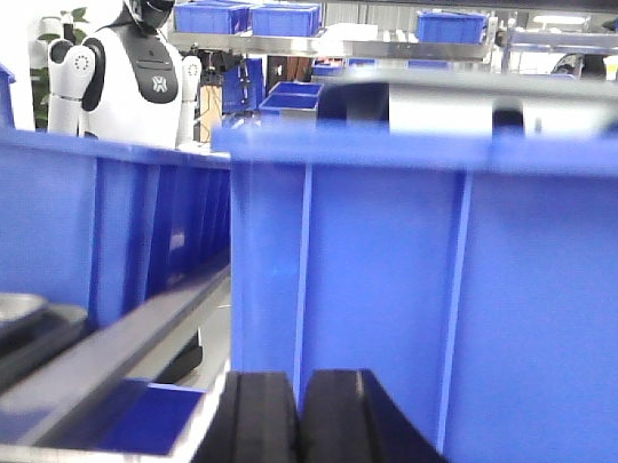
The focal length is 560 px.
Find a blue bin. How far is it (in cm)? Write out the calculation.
Location: (90, 223)
Edges: (60, 302), (82, 139)
Size in the image = √((82 − 60)² + (302 − 139)²) = 164 px
Real size ≈ 14.7 cm
Distance = focal length × real size / size in the image = 560 × 14.7 / 164 = 50.2 cm
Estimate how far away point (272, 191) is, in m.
0.25
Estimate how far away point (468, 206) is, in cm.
23.8
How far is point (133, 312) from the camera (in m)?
0.49
